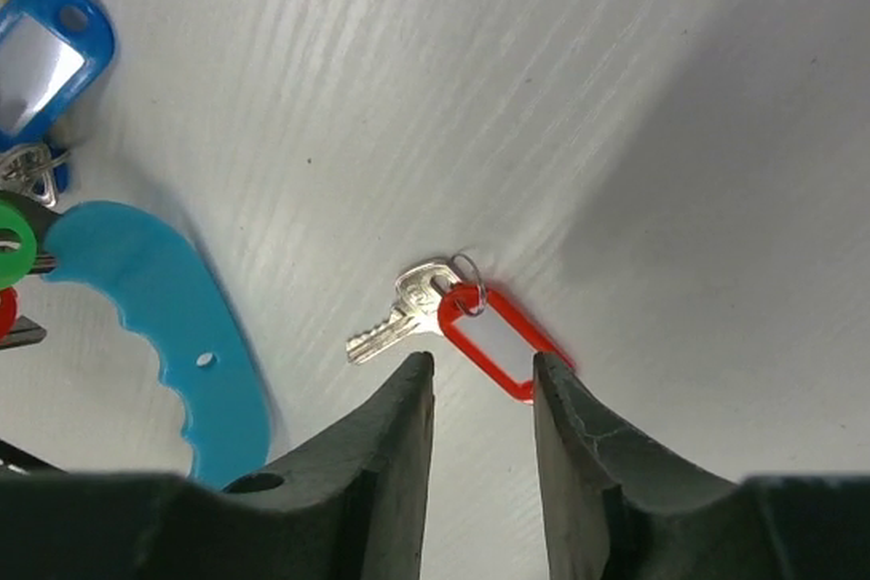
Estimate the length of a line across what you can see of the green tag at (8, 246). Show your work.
Physical span ≈ 1.9 cm
Opposite edges: (8, 206), (8, 286)
Span in the image = 286 - 206 = 80 px
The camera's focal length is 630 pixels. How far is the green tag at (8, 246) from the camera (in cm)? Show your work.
Depth = focal length * physical span / span in the image = 630 * 1.9 / 80 = 15.0 cm
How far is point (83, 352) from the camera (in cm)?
22.8
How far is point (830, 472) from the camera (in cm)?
18.4
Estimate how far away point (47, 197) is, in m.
0.181
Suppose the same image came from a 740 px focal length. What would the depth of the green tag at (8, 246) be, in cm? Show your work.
Depth = focal length * physical span / span in the image = 740 * 1.9 / 80 = 17.6 cm
